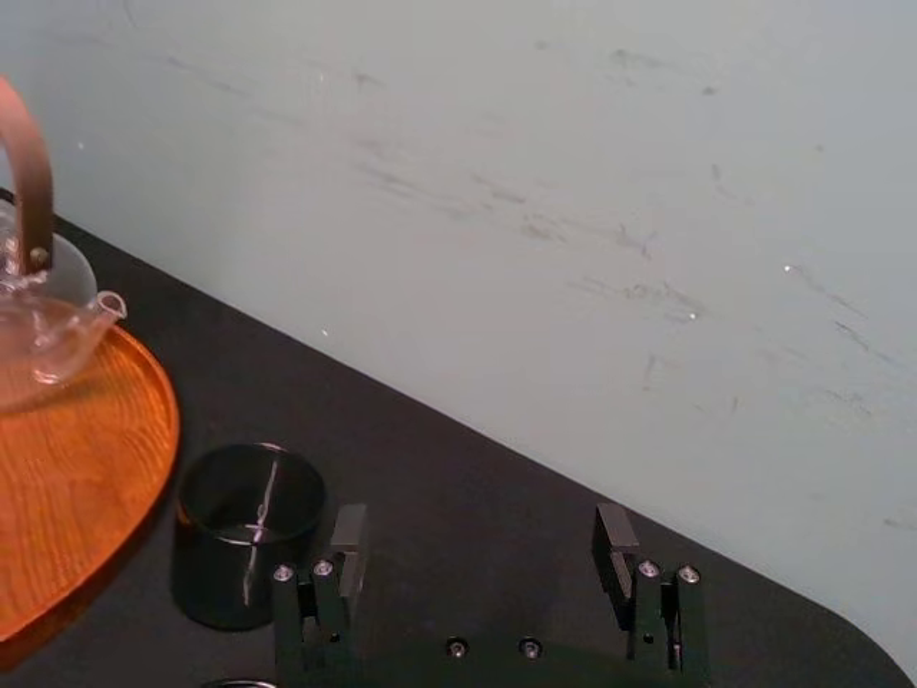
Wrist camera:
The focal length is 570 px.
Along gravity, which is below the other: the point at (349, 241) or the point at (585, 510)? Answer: The point at (585, 510).
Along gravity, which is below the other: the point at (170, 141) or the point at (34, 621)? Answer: The point at (34, 621).
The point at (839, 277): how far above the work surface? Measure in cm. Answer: 21.2 centimetres.
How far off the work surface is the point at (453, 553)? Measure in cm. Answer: 0.0 centimetres.
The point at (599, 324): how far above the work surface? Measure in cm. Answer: 12.3 centimetres.
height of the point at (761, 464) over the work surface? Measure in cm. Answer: 7.7 centimetres.
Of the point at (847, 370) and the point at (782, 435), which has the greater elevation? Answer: The point at (847, 370).
